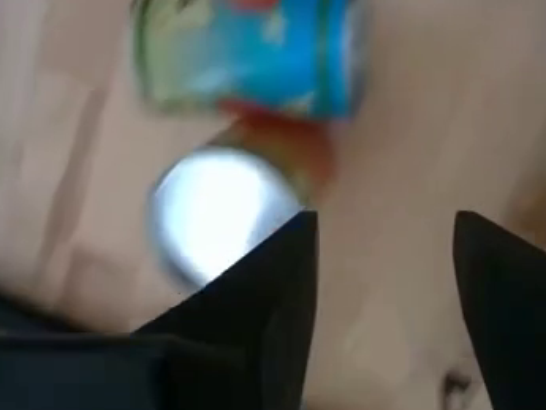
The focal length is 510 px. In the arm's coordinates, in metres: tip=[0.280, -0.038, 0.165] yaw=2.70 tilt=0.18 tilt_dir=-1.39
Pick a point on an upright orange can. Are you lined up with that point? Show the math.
Upright orange can: at (214, 208)
Where the gripper would land: (391, 111)
Offset right in the picture ~ -0.067 m
Offset up in the picture ~ -0.025 m
Picture right, in the arm's axes = (cos(yaw), sin(yaw)) = (cos(2.70), sin(2.70)) = (-0.904, 0.427)
Picture up, in the arm's axes = (-sin(yaw), cos(yaw)) = (-0.427, -0.904)
Move = offset right * picture right + offset up * picture up = -0.067 * (-0.904, 0.427) + (-0.025) * (-0.427, -0.904) = (0.071, -0.006) m
New position = tip + move = (0.280, -0.038) + (0.071, -0.006) = (0.351, -0.044) m
Length of the move = sqrt(0.071**2 + (-0.006)**2) = 0.071 m
Lined up (within 0.02 m)? 0.071 >= 0.02, so no
